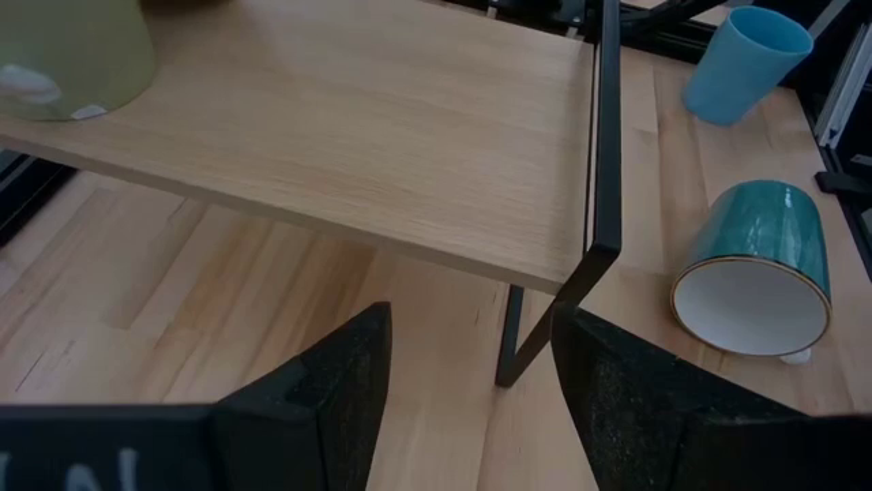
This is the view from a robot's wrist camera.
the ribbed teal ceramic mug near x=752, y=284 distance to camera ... 30.7 cm
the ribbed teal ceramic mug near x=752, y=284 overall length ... 13.8 cm
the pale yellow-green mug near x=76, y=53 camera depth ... 18.8 cm
